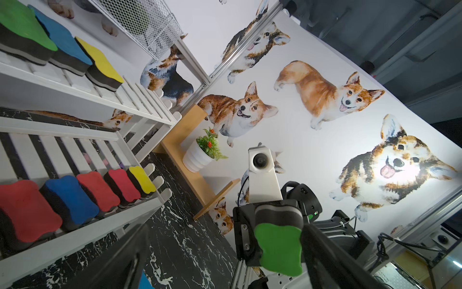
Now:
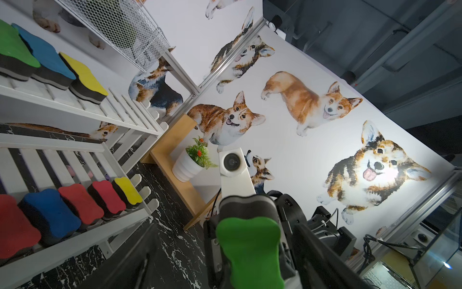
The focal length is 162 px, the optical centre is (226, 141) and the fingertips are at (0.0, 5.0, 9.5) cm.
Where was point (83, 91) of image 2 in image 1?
[100, 78]
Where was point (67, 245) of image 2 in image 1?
[86, 231]
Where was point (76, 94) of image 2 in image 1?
[92, 80]
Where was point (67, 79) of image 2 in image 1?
[84, 64]
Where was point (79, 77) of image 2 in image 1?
[95, 63]
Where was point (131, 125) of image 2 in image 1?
[145, 114]
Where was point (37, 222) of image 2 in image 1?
[58, 208]
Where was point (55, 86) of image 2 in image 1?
[72, 71]
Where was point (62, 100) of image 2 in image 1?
[80, 87]
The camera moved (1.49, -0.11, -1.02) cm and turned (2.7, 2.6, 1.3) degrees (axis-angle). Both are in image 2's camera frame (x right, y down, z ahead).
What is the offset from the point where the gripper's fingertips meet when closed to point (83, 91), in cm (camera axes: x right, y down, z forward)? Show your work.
In image 1: (100, 78)
Lens distortion: small
With the camera's turn undone = (100, 78) rotated by (-2.7, -2.6, -1.3) degrees = (89, 87)
Disparity in x = 89 − 83 = 6 px, too small to triangulate
Depth ≈ 20.4 cm
Right of the camera ≈ -18.0 cm
Down from the camera ≈ -5.9 cm
Offset = (right, down, depth) − fingertips = (-18.0, -5.9, 20.4) − (0.0, 5.0, 9.5) = (-18.0, -10.9, 10.9) cm
Between the fingers? no
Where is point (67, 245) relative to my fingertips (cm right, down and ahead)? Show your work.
In image 1: (86, 231)
Lens distortion: small
With the camera's turn undone = (86, 231) rotated by (-2.7, -2.6, -1.3) degrees = (71, 249)
Disparity in x = 71 − 67 = 4 px, too small to triangulate
Depth ≈ 20.9 cm
Right of the camera ≈ -20.5 cm
Down from the camera ≈ 12.6 cm
Offset = (right, down, depth) − fingertips = (-20.5, 12.6, 20.9) − (0.0, 5.0, 9.5) = (-20.5, 7.6, 11.4) cm
Between the fingers? no
